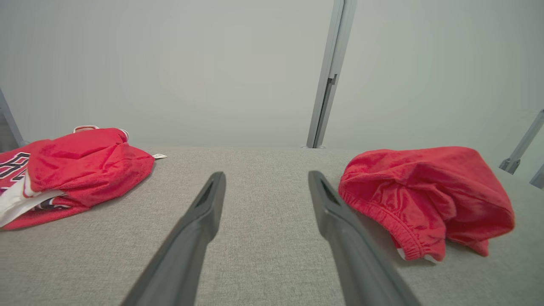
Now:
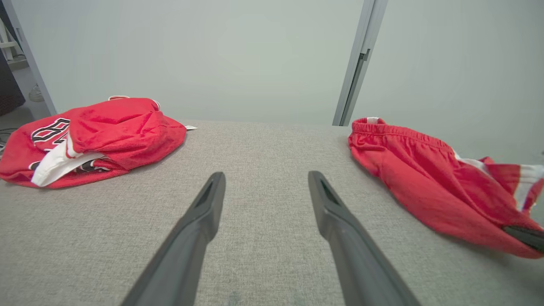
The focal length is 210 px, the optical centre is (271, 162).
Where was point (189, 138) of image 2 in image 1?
[157, 168]
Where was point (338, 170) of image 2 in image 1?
[304, 196]
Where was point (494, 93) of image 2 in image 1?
[453, 111]
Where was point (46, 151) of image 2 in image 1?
[3, 189]
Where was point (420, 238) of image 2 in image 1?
hidden
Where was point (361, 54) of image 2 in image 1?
[329, 79]
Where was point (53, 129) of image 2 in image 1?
[12, 164]
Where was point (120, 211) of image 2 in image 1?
[77, 253]
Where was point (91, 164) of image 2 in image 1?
[50, 202]
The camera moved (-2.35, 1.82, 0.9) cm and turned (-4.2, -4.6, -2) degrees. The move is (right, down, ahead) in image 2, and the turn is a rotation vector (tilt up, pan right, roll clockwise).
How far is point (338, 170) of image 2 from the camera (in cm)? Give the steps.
In image 1: (304, 196)
Lens distortion: small
Corrected for the turn = (304, 196) rotated by (4.2, 4.6, 2) degrees = (320, 182)
Shift in x = 320 − 338 = -18 px
Pixels from centre = 320 − 271 = 49 px
Depth = (focal length × move right − pixels from centre × move ahead) ÷ shift = (210 × (-2.35) − 49 × 0.9) ÷ (-18) = (-493.5 − 44.1) ÷ (-18) = -537.6 ÷ (-18) = 29.9 cm
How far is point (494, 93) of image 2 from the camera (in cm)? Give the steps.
In image 1: (453, 111)
Lens distortion: too large to triangulate
Depth by eye ≈ 71.5 cm
